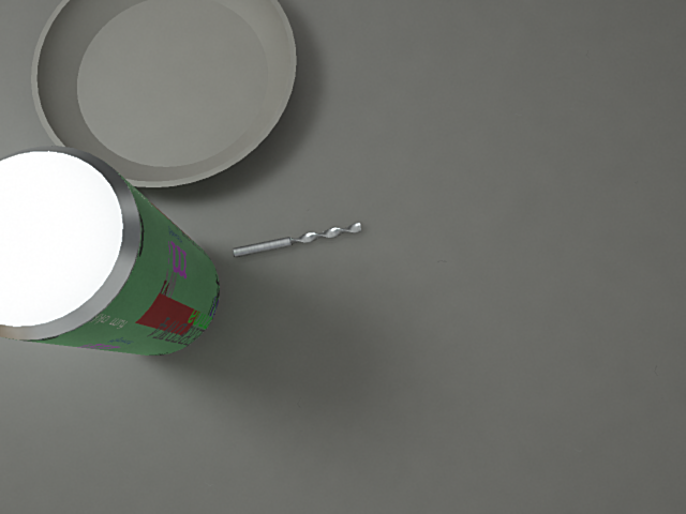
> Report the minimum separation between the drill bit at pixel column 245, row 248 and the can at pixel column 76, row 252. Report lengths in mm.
12
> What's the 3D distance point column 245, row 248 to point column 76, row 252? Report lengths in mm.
124
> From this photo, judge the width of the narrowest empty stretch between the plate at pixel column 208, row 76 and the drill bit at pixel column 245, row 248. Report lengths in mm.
40
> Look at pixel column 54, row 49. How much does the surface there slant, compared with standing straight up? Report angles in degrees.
41
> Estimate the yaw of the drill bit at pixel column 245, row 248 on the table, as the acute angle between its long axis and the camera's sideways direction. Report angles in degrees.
12
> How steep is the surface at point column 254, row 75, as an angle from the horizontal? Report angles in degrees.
0
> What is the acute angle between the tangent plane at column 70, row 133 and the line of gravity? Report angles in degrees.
45
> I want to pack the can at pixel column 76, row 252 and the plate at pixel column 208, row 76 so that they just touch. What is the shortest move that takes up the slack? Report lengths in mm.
22
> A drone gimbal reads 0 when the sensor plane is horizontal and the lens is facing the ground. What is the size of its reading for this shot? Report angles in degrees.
13
